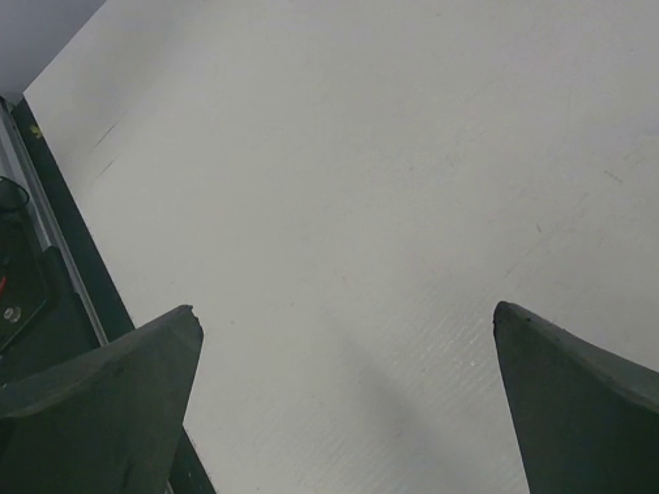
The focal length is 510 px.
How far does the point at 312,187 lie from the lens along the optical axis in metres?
0.338

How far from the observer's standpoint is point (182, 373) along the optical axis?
0.440 feet

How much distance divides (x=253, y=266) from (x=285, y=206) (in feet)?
0.148

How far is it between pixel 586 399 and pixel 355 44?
336mm

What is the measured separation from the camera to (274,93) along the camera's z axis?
0.396 m

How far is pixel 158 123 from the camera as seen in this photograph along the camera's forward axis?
458 millimetres

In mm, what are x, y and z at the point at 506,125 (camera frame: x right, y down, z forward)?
(101, -69, 285)

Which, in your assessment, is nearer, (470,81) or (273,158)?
(470,81)

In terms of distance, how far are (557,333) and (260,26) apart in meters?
0.404

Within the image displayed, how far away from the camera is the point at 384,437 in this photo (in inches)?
9.81

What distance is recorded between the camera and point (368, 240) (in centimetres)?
30.0

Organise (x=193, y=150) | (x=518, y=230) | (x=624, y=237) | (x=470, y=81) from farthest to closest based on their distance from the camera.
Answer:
(x=193, y=150), (x=470, y=81), (x=518, y=230), (x=624, y=237)

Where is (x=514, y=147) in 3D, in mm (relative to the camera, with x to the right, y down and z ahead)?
(102, -55, 278)

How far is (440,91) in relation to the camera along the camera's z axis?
318 mm

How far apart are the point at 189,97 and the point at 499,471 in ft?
1.249

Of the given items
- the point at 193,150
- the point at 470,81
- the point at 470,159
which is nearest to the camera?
the point at 470,159

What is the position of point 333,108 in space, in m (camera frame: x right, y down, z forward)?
(0.003, -0.097, 0.358)

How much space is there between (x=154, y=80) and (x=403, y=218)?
1.047ft

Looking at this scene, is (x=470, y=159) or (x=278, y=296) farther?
(x=278, y=296)

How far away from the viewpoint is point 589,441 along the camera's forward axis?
88 mm

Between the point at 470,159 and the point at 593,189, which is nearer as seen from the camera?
the point at 593,189

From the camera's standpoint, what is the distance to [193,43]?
482mm

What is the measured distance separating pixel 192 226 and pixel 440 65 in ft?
0.681
